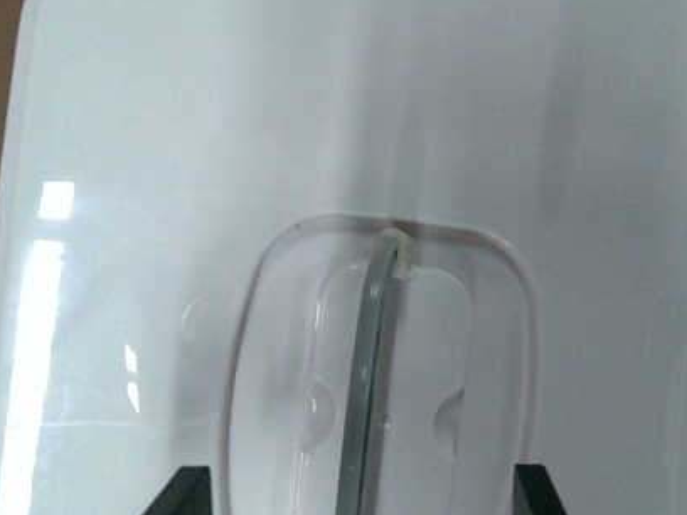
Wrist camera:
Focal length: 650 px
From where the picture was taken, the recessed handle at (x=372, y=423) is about 20.5 cm away.
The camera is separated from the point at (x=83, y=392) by 19.2 cm.
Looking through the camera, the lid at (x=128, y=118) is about 18.6 cm away.
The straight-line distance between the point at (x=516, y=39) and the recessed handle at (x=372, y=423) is 12.7 cm.
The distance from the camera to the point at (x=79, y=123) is 18.4 cm.
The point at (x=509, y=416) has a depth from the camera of 20.7 cm.
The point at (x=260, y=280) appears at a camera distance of 19.9 cm.
